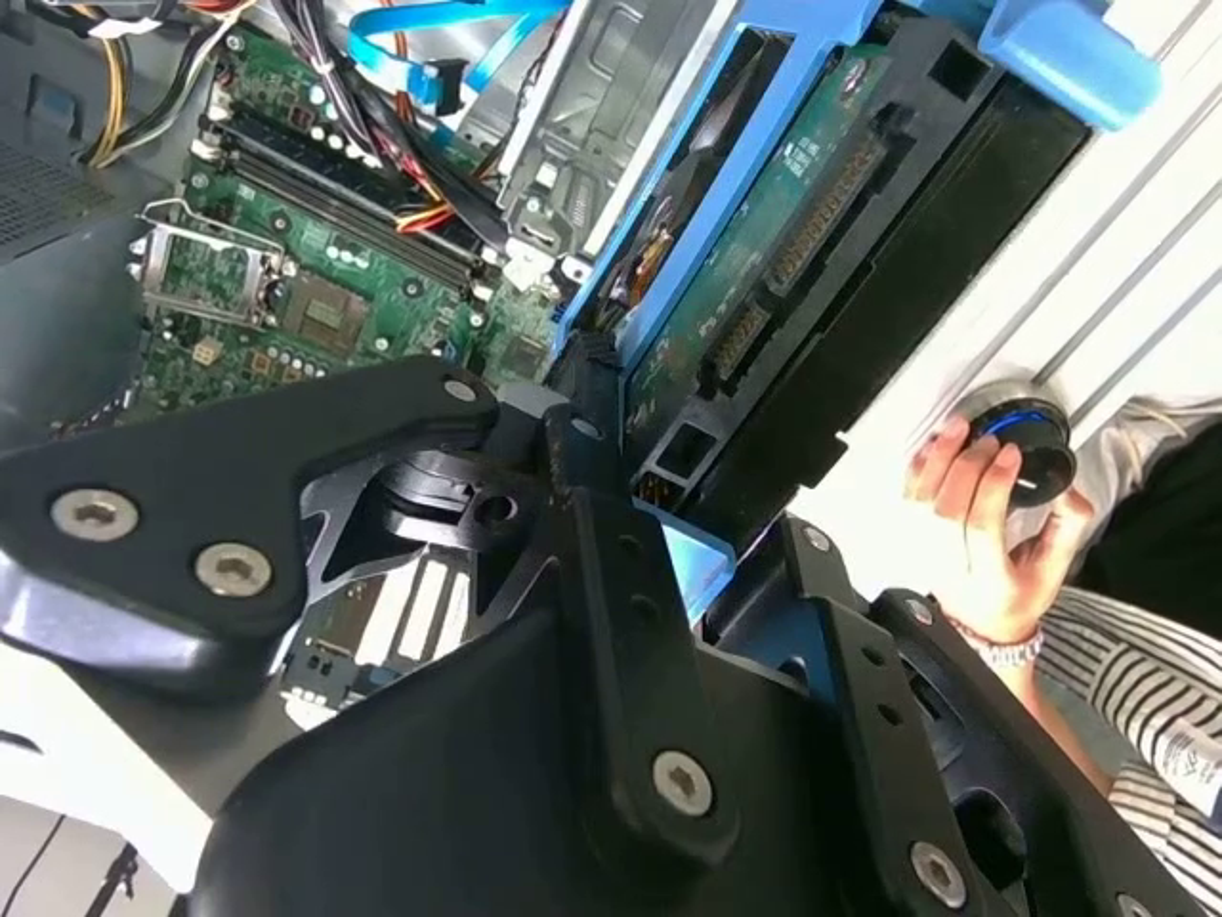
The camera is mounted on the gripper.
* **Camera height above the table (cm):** 41.6
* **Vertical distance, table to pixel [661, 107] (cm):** 15.1
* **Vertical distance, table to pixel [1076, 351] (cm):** 0.0
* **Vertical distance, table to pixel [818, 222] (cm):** 31.1
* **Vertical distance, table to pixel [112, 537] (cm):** 36.6
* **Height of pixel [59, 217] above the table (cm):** 8.0
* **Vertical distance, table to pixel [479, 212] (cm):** 8.5
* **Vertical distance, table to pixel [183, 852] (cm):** 38.2
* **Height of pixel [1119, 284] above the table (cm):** 0.0
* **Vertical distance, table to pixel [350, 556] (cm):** 33.6
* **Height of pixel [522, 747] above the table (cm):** 37.3
